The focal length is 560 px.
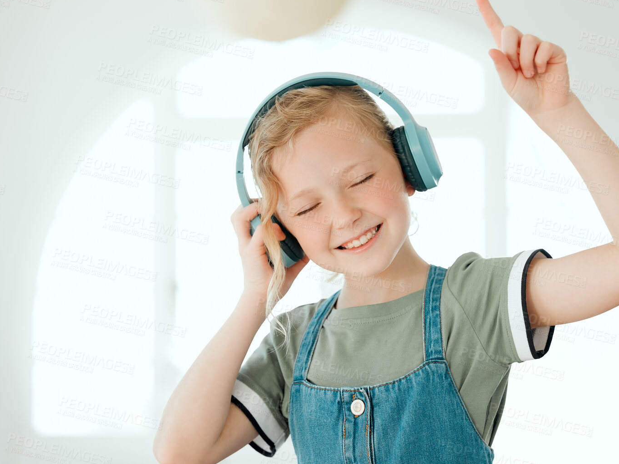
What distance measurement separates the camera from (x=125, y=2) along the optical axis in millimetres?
1995

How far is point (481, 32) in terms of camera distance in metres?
1.82

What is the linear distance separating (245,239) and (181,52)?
4.06 feet

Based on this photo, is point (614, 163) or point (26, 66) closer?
point (614, 163)

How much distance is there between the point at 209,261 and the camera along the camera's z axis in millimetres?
1964

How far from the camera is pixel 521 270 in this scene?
0.74m

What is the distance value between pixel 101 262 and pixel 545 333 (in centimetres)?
162

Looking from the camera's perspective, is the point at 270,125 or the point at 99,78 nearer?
the point at 270,125

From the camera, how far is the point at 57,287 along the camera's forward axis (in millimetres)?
2001

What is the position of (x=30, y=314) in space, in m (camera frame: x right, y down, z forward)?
(-0.98, 0.29, 2.00)

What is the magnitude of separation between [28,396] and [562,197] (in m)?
1.95

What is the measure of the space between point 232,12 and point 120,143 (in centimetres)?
60

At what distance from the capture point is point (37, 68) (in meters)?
2.02

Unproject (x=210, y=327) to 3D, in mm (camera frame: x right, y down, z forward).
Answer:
(-345, 333, 1958)

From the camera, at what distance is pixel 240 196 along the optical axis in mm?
960

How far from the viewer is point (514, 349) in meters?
0.74

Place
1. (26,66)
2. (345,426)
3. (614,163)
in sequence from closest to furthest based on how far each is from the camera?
(614,163) → (345,426) → (26,66)

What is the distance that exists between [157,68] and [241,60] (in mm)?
296

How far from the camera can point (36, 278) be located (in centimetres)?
201

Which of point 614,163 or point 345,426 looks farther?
point 345,426

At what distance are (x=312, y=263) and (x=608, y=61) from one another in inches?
45.8

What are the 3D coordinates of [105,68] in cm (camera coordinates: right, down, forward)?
(-72, -58, 200)

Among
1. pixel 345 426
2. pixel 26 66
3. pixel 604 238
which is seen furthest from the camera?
pixel 26 66
